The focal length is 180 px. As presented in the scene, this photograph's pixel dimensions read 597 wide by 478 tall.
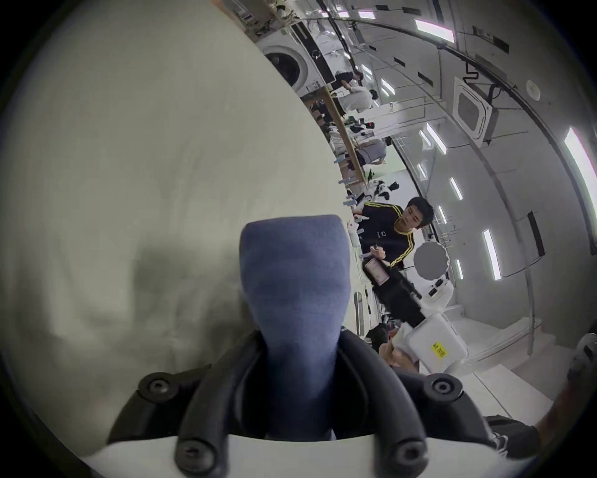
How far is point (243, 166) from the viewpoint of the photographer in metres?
0.219

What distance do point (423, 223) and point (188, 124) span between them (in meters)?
1.318

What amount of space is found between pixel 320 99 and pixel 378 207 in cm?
107.3

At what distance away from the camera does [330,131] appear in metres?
3.837

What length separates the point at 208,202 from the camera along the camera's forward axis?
0.157 metres

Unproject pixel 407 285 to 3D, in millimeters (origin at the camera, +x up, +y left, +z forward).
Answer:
(-71, -167, 233)

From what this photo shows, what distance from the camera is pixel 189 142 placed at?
14.1 cm

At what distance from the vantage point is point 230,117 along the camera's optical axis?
0.207m

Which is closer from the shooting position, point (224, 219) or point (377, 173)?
point (224, 219)

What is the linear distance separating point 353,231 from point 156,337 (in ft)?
2.620

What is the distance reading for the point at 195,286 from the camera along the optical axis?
127 millimetres

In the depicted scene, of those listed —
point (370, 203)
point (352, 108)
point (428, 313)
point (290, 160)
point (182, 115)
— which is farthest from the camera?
point (352, 108)

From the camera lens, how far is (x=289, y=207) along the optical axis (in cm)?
31.2

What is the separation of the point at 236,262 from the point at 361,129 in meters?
4.685

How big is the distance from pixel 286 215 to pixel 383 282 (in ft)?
0.631

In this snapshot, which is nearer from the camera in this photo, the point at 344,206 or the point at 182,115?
the point at 182,115

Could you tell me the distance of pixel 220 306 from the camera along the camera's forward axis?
14.5 cm

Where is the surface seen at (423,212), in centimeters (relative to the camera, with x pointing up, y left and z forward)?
(18.2, -83.6, 99.3)

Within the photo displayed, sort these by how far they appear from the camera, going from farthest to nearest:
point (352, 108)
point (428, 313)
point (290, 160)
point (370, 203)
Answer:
point (352, 108), point (370, 203), point (290, 160), point (428, 313)

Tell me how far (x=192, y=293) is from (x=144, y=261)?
0.047 m

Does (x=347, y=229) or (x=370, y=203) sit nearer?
(x=347, y=229)

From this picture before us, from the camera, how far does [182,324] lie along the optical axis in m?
0.107

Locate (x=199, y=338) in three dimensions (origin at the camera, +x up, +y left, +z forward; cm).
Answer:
(-8.1, 8.2, 11.6)
